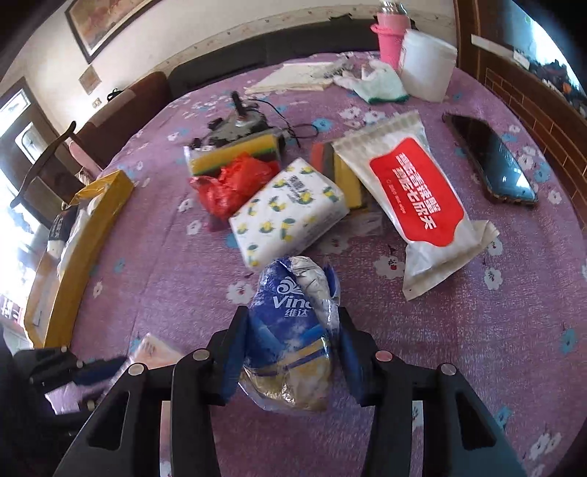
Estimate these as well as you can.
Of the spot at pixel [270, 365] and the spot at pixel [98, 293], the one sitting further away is the spot at pixel [98, 293].
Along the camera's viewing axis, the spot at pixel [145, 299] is 177 millimetres out.
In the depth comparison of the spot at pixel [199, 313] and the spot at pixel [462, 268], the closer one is the spot at pixel [462, 268].
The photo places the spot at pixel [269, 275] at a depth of 119 millimetres.
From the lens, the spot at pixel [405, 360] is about 109 millimetres away.
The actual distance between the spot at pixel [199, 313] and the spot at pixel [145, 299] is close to 70 millimetres.
